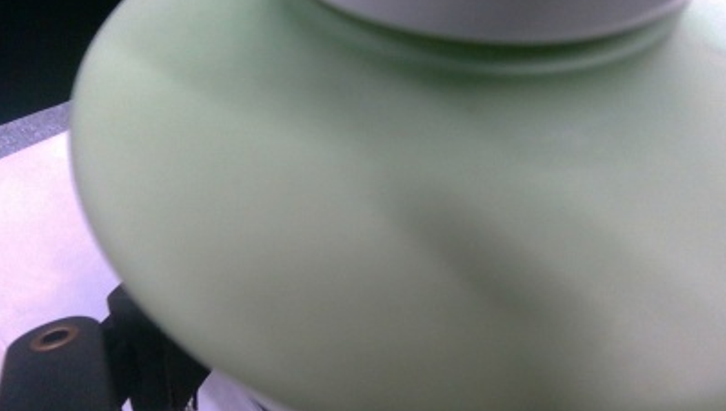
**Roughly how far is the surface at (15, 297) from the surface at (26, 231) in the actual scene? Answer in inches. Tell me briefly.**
About 2.2 inches, straight-line.

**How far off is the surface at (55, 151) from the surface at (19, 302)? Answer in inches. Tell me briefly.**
Somewhere around 5.8 inches.

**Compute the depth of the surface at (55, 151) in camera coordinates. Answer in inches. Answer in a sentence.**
It's 14.1 inches away.

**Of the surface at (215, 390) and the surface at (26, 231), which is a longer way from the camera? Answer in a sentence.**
I'd go with the surface at (26, 231).

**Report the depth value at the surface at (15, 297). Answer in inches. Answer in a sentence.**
I'd say 10.9 inches.

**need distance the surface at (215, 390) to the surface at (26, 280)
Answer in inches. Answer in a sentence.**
They're about 6.4 inches apart.

